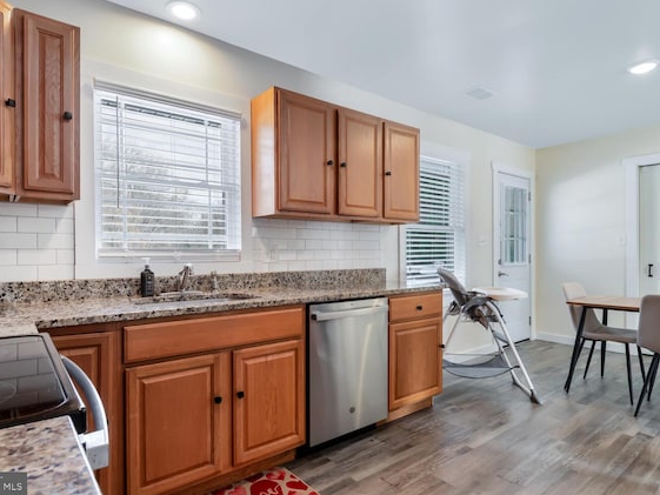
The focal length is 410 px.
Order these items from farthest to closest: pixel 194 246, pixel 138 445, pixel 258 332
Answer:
pixel 194 246 → pixel 258 332 → pixel 138 445

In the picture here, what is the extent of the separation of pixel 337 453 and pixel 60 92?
233 cm

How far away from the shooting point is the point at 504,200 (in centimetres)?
496

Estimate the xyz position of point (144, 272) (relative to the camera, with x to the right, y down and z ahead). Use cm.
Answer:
(-103, 14, 226)

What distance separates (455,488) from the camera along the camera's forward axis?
203cm

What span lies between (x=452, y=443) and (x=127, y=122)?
2.69 meters

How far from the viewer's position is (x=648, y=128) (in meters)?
4.52

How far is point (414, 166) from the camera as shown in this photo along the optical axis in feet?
11.0

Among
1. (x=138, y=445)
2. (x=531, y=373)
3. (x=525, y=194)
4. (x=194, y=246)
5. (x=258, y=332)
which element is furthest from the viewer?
(x=525, y=194)

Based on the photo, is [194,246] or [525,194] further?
[525,194]

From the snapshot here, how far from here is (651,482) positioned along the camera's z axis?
2.08m

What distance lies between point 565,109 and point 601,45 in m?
1.35

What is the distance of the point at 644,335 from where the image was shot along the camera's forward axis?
2.99m

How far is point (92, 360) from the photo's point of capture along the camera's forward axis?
1.58m

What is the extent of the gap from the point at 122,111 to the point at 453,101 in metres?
2.74

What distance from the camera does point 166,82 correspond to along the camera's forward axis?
2.43 meters

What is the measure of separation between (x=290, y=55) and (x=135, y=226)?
60.3 inches

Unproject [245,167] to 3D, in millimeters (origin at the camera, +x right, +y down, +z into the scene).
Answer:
(-570, -538, 2747)

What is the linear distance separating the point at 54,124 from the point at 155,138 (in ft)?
2.20

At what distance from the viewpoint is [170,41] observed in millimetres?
2445

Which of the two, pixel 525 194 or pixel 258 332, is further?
pixel 525 194

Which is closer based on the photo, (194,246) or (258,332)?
(258,332)

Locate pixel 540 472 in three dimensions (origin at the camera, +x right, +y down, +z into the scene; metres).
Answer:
(1.11, 1.18, 2.18)
